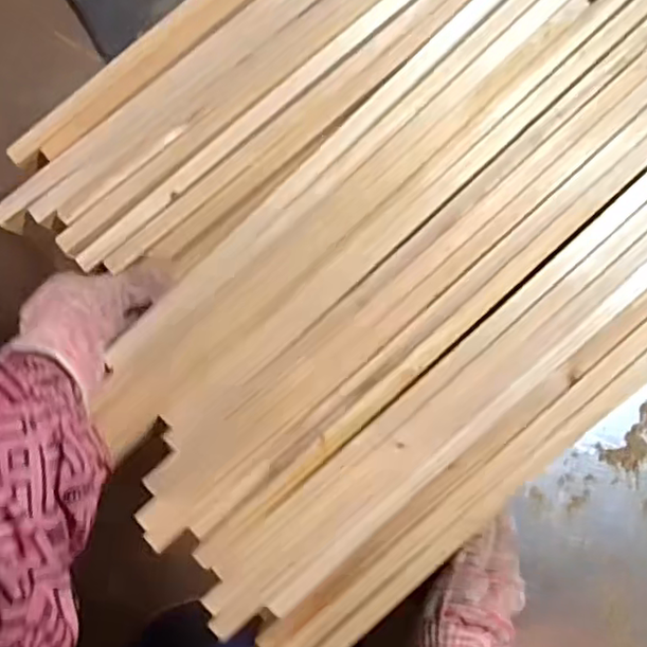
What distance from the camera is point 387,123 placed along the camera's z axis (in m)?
0.491

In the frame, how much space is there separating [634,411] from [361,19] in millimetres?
373

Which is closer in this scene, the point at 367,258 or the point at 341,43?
the point at 367,258

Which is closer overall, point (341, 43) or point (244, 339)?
point (244, 339)

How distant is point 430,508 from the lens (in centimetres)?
45.6

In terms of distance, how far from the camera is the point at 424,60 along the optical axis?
0.497 m

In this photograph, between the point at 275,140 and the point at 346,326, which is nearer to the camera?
the point at 346,326

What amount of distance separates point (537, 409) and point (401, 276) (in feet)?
0.430

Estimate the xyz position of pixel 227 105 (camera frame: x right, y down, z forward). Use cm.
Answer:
(-7.4, -16.5, 54.3)

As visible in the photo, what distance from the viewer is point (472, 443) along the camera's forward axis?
0.459 meters

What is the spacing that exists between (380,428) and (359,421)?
0.015 metres

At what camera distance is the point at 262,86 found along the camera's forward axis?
54.3cm

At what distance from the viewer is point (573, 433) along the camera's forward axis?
462mm

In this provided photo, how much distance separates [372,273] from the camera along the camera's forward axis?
478 millimetres

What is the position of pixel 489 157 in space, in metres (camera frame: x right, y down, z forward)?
(0.117, -0.113, 0.486)

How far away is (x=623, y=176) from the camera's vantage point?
0.482 meters

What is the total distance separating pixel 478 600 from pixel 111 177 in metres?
0.411

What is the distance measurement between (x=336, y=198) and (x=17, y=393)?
0.813 feet

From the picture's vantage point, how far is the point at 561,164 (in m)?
0.484

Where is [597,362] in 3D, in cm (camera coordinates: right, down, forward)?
(18.9, 2.9, 46.3)

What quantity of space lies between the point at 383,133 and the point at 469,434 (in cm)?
21.9
